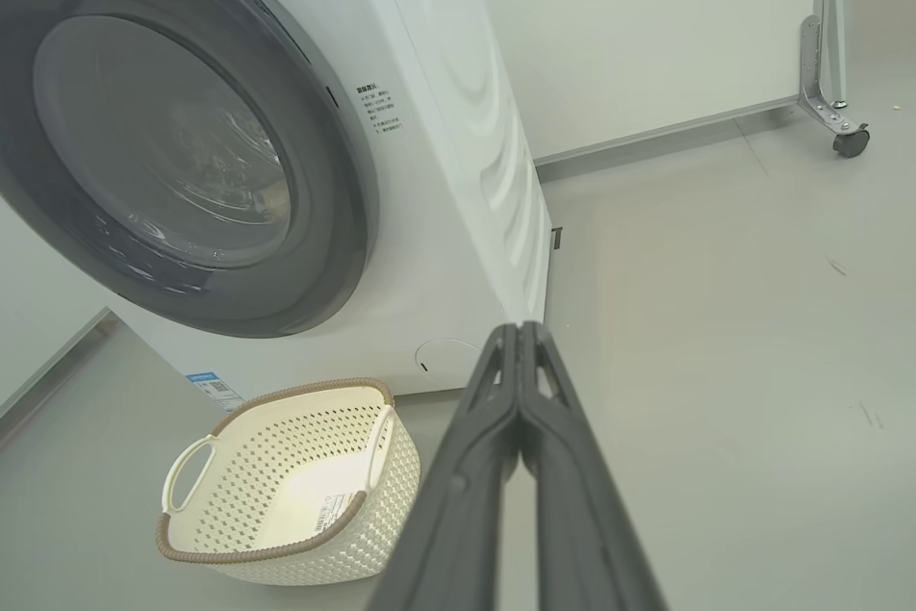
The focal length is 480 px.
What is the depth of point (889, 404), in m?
0.548
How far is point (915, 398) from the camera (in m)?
0.544
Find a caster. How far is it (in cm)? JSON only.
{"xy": [852, 143], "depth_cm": 91.5}
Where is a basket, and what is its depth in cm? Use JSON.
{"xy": [287, 519], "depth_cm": 67.8}
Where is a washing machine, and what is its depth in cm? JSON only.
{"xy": [227, 90], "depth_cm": 46.8}
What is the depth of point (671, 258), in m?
0.861
